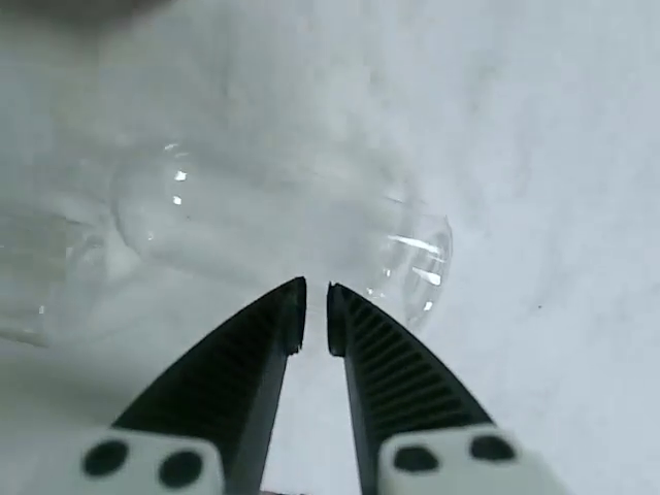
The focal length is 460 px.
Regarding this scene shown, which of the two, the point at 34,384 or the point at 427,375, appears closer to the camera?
the point at 427,375

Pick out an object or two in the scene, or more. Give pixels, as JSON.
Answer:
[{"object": "clear bottle", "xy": [268, 222]}]

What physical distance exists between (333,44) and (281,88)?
0.021 metres

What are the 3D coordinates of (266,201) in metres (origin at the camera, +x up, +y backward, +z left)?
(0.016, -0.163, 0.026)

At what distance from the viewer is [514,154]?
0.156m

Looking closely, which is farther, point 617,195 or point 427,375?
point 617,195

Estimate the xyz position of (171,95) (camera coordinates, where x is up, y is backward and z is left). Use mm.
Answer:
(50, -153, 55)

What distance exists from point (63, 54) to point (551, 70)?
0.513 feet

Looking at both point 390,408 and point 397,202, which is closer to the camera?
point 390,408

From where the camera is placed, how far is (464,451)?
0.077 meters

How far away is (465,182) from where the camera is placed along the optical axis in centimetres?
15.9

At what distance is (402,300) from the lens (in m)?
0.175

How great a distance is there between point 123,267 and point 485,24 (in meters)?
0.151

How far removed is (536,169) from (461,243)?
35 millimetres

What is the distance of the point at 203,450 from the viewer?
7.5cm

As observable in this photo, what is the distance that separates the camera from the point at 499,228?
0.539 ft

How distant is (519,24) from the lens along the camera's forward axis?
14.5 centimetres

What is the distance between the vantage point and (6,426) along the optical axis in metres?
0.206
